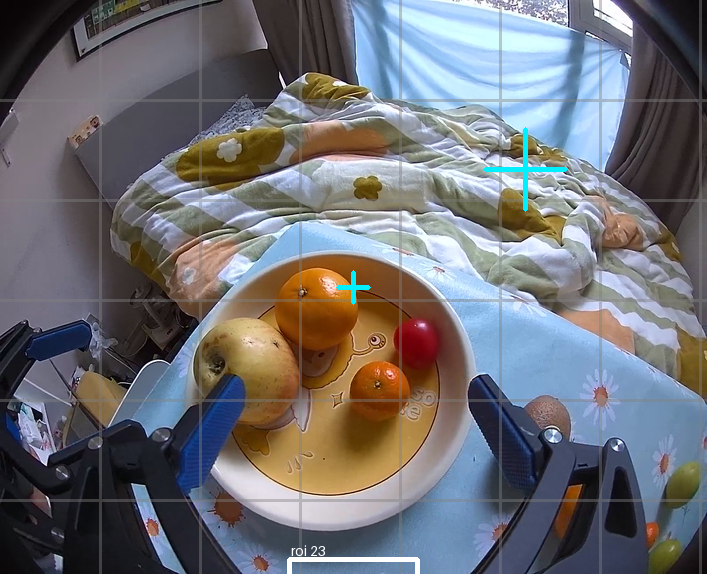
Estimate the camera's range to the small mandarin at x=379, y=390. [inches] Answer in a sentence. The scene depth at the small mandarin at x=379, y=390 is 5.9in.
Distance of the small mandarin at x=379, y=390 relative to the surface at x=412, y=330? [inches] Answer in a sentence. Taking depth into account, the surface at x=412, y=330 and the small mandarin at x=379, y=390 are 1.9in apart.
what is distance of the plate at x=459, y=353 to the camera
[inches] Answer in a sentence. The distance from the camera to the plate at x=459, y=353 is 6.4in.
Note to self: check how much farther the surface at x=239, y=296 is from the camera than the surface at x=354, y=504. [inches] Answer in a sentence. The depth of the surface at x=239, y=296 exceeds that of the surface at x=354, y=504 by 3.1in.
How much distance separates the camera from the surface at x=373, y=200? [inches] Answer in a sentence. The range from the camera to the surface at x=373, y=200 is 22.6in.
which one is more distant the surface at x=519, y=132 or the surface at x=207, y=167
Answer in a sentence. Between the surface at x=207, y=167 and the surface at x=519, y=132, the one that lies farther from the camera is the surface at x=519, y=132.
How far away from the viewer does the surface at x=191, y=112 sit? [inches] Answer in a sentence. From where the picture was taken, the surface at x=191, y=112 is about 31.2in away.
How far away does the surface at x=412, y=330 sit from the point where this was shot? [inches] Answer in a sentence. Seen from the camera, the surface at x=412, y=330 lies at a depth of 6.9in.
